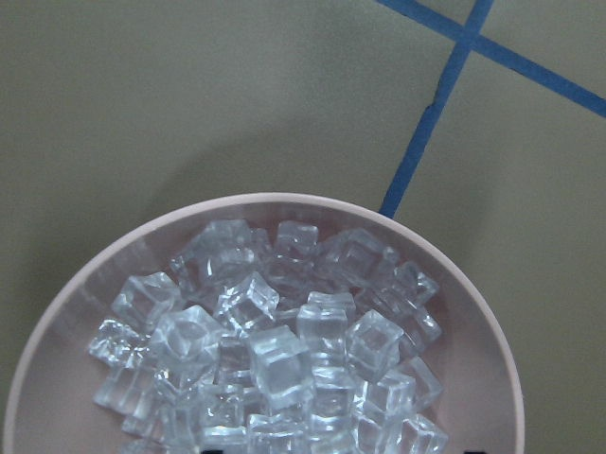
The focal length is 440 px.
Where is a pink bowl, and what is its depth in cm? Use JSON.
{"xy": [53, 418], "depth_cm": 18.7}
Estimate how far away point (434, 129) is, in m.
0.26
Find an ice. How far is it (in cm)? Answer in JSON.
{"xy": [146, 297], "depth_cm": 20.0}
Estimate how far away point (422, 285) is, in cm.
19.9
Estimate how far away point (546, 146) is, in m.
0.27
